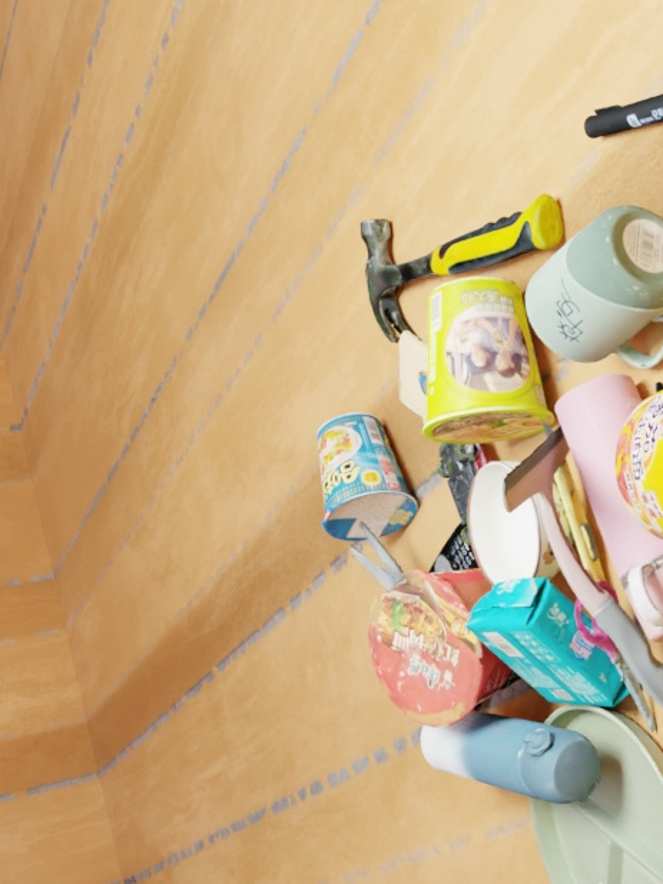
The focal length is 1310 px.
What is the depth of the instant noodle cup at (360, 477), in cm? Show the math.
Opposite edges: (361, 412), (361, 541)
Physical size across the view ≈ 13.4 cm
Size in pixels = 541 − 412 = 129 px
Depth = focal length × physical size / size in pixels = 1310 × 13.4 / 129 = 136.1 cm
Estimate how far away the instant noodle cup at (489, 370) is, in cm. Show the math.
Opposite edges: (489, 276), (489, 443)
Physical size across the view ≈ 14.1 cm
Size in pixels = 443 − 276 = 167 px
Depth = focal length × physical size / size in pixels = 1310 × 14.1 / 167 = 110.6 cm
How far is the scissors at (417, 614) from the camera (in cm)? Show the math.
Opposite edges: (362, 521), (412, 718)
Physical size across the view ≈ 20.1 cm
Size in pixels = √((412 − 362)² + (718 − 521)²) = 203 px
Depth = focal length × physical size / size in pixels = 1310 × 20.1 / 203 = 129.7 cm
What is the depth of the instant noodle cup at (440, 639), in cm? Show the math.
Opposite edges: (440, 572), (440, 726)
Physical size across the view ≈ 13.7 cm
Size in pixels = 726 − 572 = 154 px
Depth = focal length × physical size / size in pixels = 1310 × 13.7 / 154 = 116.5 cm
